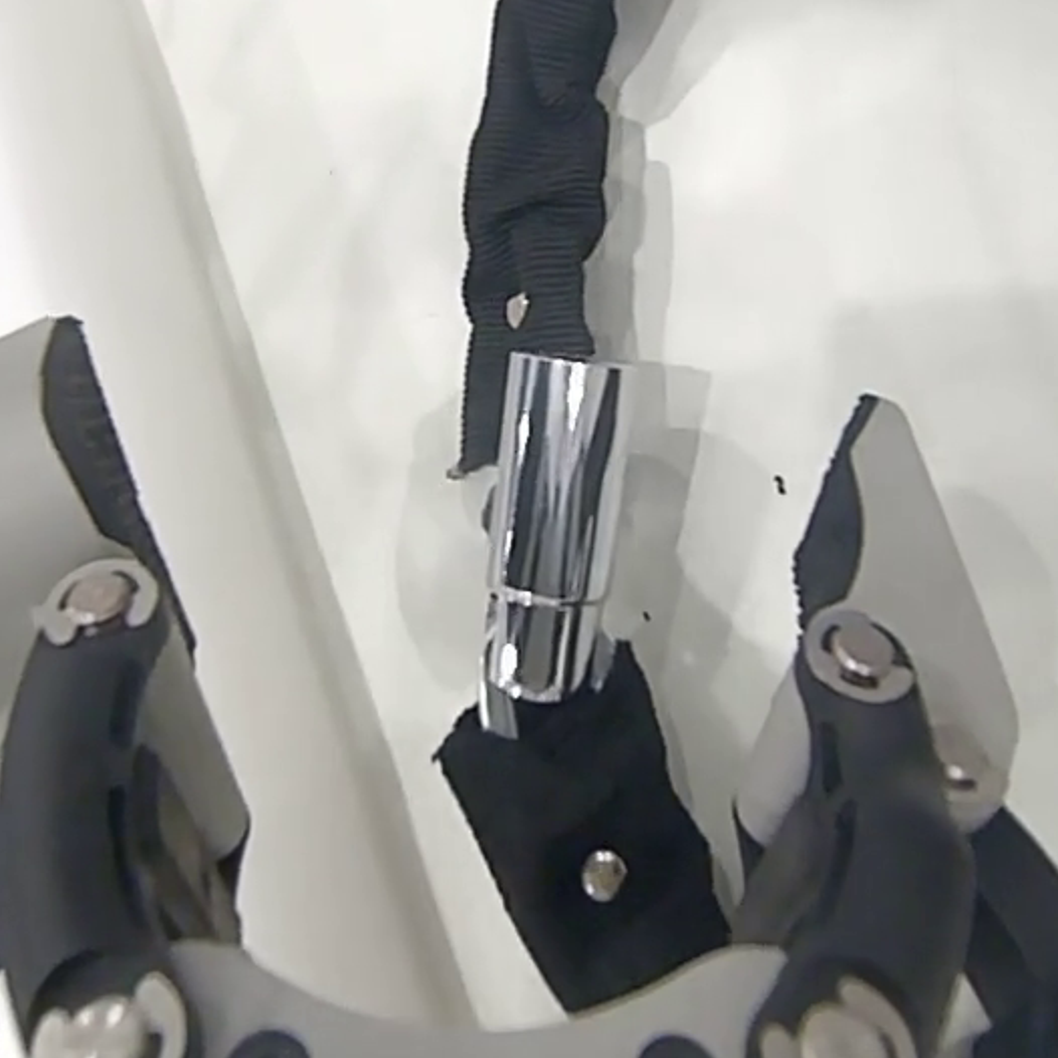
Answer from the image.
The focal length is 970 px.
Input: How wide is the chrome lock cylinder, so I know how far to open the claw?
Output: 0.018 metres
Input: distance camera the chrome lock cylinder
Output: 0.135 metres
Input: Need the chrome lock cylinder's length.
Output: 0.049 metres
